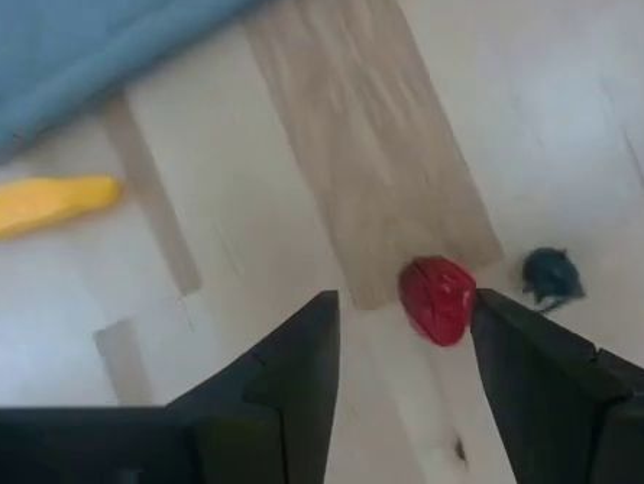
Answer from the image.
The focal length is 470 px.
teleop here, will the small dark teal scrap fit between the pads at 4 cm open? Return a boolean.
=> true
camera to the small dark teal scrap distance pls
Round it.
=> about 13 cm
